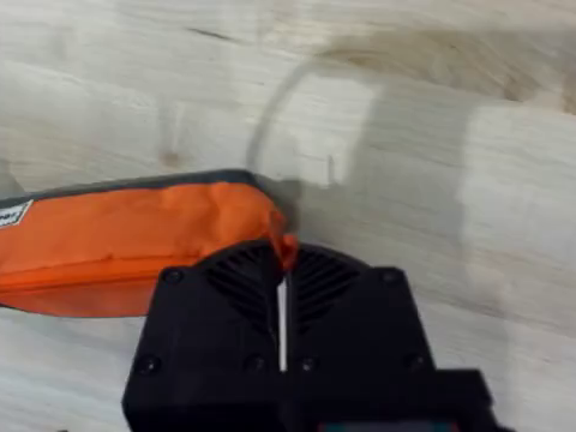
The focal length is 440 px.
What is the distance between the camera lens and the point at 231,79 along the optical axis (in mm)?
282

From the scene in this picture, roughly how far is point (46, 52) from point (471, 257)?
0.32 metres

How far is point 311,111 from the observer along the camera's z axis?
281mm

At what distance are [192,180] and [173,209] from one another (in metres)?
0.07

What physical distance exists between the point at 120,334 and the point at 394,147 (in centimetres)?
24.9

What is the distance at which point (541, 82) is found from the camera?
0.858 feet

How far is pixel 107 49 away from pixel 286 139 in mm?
132

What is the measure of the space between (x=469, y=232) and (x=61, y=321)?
1.023 feet

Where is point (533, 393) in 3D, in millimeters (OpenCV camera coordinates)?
(172, 124, 313)

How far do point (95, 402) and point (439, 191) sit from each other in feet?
1.04

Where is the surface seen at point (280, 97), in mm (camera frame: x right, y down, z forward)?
(-5, -76, 281)

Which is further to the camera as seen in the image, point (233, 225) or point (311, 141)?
point (311, 141)

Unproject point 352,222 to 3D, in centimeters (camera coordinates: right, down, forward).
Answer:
(4.3, 0.4, 29.7)

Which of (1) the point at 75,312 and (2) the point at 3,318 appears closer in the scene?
(1) the point at 75,312

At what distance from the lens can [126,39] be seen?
283 millimetres

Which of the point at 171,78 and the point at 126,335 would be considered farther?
the point at 126,335

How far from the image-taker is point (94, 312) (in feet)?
0.86

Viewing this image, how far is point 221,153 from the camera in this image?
0.29m

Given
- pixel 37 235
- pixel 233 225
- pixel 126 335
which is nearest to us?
pixel 233 225

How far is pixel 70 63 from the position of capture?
0.955 ft

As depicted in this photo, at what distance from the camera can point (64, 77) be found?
294mm

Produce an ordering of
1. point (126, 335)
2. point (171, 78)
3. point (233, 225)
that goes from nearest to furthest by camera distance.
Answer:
point (233, 225) < point (171, 78) < point (126, 335)

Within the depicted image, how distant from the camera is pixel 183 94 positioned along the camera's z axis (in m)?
0.29
